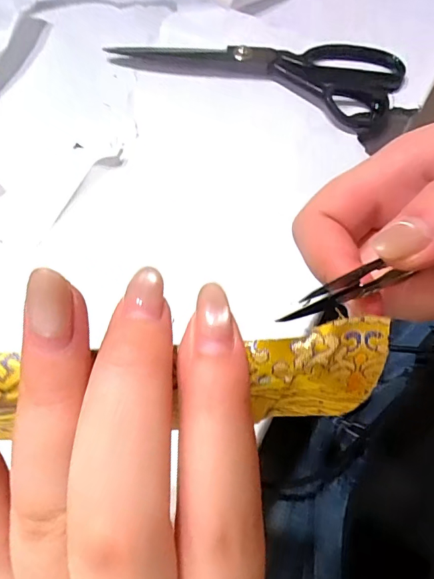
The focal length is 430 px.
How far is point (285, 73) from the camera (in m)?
0.357
